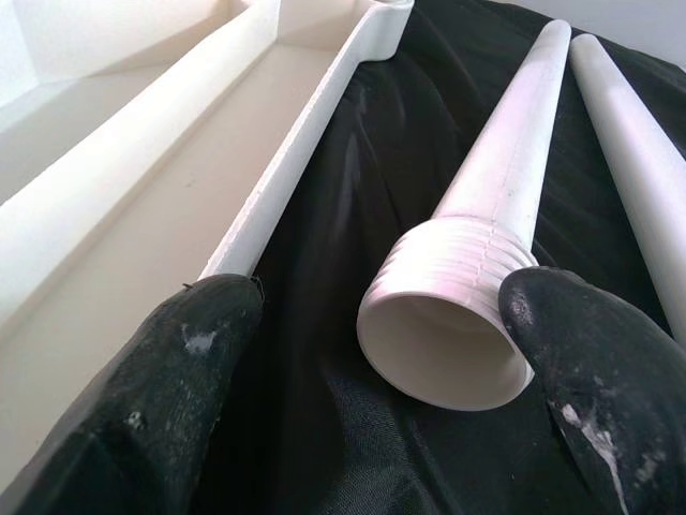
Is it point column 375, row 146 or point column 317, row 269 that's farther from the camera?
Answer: Probably point column 375, row 146.
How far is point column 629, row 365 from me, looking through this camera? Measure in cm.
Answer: About 6.2 centimeters.
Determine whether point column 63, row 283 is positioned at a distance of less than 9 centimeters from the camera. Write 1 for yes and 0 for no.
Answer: 0
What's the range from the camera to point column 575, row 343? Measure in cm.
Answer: Depth: 7.0 centimeters.
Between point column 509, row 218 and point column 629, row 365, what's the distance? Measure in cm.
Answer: That's roughly 7.2 centimeters.
